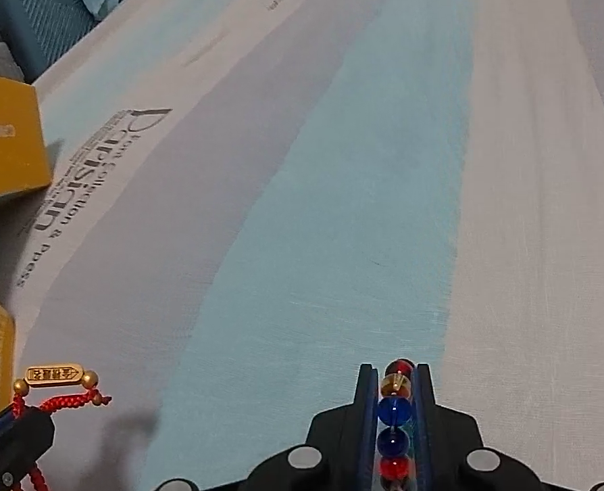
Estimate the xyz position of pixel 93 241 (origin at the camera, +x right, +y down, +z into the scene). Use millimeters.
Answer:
(-182, -7, 329)

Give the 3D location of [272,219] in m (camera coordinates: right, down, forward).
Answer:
(-0.021, -0.019, 0.300)

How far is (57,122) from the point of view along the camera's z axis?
0.53 metres

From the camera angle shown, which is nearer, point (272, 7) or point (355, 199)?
point (355, 199)

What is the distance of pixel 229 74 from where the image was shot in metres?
0.49

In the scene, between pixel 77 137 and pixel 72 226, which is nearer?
pixel 72 226

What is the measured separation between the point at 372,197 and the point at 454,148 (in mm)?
90

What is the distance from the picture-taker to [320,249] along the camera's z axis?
0.27 metres

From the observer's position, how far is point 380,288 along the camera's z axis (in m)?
0.24

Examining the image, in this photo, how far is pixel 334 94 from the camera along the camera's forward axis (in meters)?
0.41

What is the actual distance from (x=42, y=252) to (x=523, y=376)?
0.40m

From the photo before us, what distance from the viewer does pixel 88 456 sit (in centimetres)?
20.5

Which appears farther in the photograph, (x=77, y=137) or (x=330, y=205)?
(x=77, y=137)

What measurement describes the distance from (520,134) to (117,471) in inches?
15.55

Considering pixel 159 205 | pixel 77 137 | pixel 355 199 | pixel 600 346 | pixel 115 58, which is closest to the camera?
pixel 600 346

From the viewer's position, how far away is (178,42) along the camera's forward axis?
0.62 metres

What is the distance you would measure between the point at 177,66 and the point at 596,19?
2.148 feet

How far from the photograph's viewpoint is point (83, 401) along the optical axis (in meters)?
0.15

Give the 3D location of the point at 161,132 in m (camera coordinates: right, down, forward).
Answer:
(-0.157, -0.121, 0.426)

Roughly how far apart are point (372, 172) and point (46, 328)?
0.28 metres

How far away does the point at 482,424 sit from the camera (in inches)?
6.98

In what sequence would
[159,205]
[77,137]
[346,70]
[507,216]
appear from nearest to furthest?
[507,216] < [159,205] < [346,70] < [77,137]

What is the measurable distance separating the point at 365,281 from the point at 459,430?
6.76 inches
